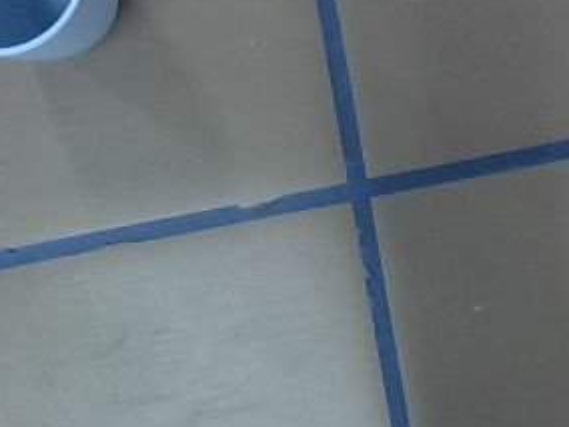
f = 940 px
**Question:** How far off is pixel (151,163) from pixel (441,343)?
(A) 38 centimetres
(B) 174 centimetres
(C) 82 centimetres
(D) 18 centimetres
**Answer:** (D)

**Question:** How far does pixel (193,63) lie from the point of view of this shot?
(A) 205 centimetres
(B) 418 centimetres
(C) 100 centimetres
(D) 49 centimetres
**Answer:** (D)

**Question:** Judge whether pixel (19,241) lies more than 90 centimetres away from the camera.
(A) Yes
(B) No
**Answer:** (B)

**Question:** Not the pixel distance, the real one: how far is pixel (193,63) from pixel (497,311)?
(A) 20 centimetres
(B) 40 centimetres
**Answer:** (A)

